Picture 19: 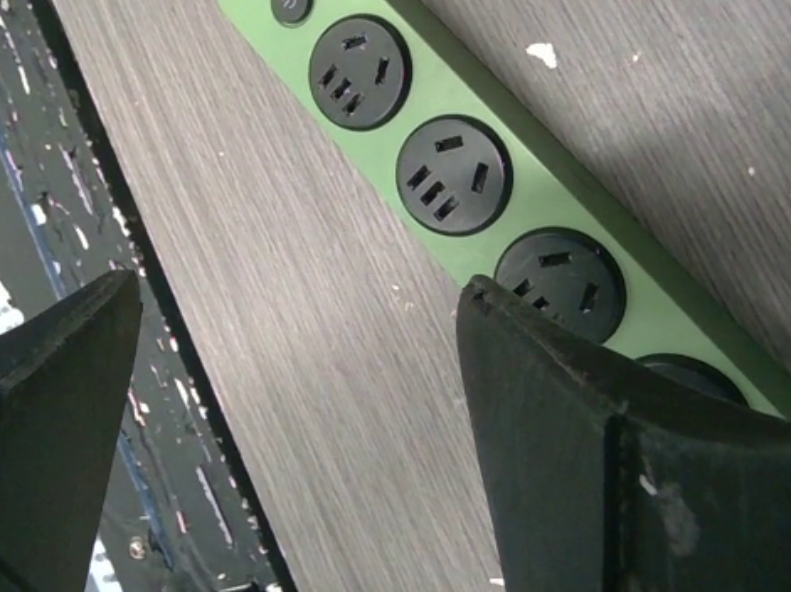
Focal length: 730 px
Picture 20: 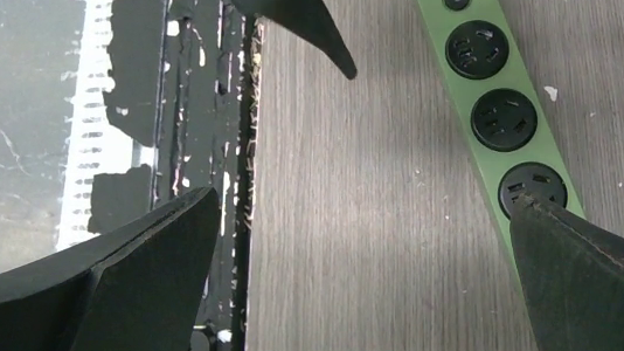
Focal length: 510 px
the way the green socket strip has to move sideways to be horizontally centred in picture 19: left.
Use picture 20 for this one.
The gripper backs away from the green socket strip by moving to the left.
